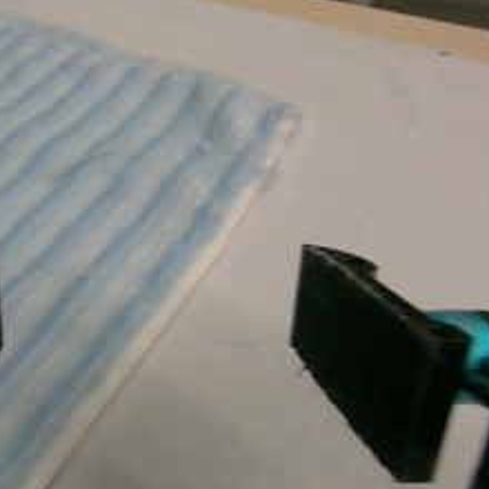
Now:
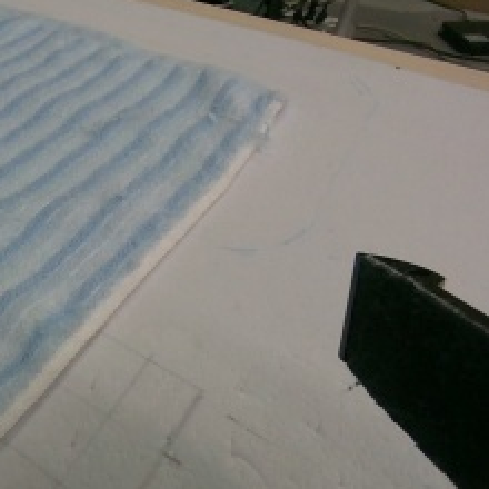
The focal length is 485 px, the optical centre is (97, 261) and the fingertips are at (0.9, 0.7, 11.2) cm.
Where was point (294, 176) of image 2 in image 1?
[309, 229]
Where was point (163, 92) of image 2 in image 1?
[147, 112]
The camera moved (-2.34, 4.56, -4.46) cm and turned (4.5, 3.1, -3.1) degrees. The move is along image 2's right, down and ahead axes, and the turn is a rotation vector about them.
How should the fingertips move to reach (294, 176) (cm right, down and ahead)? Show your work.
In image 1: (309, 229)
Lens distortion: small
Corrected for the turn = (309, 229) rotated by (-4.5, -3.1, 3.1) degrees = (279, 278)
Shift in y = 278 - 176 = 102 px
Pixels from centre = 278 - 261 = 17 px
Depth = (focal length * move down - pixels from centre * move ahead) / shift = (485 * 4.56 - 17 * (-4.46)) / 102 = (2211.6 - (-75.82)) / 102 = 2287.42 / 102 = 22.4 cm
Right of the camera = (x - centre x) * depth / focal length = (294 - 97) * 22.4 / 485 = 9.1 cm
Down from the camera = (y - centre y) * depth / focal length = (176 - 261) * 22.4 / 485 = -3.9 cm
From the fingertips = (right, down, depth) - fingertips = (9.1, -3.9, 22.4) - (0.9, 0.7, 11.2) = (8.2, -4.6, 11.2) cm
Between the fingers? no
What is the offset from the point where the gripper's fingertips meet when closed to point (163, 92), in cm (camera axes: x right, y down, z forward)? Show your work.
In image 1: (147, 112)
Lens distortion: small
Corrected for the turn = (147, 112) rotated by (-4.5, -3.1, 3.1) degrees = (127, 155)
Shift in y = 155 - 92 = 63 px
Pixels from centre = 155 - 261 = -106 px
Depth = (focal length * move down - pixels from centre * move ahead) / shift = (485 * 4.56 - (-106) * (-4.46)) / 63 = (2211.6 - 472.76) / 63 = 1738.84 / 63 = 27.6 cm
Right of the camera = (x - centre x) * depth / focal length = (163 - 97) * 27.6 / 485 = 3.8 cm
Down from the camera = (y - centre y) * depth / focal length = (92 - 261) * 27.6 / 485 = -9.6 cm
From the fingertips = (right, down, depth) - fingertips = (3.8, -9.6, 27.6) - (0.9, 0.7, 11.2) = (2.9, -10.3, 16.4) cm
Between the fingers? no
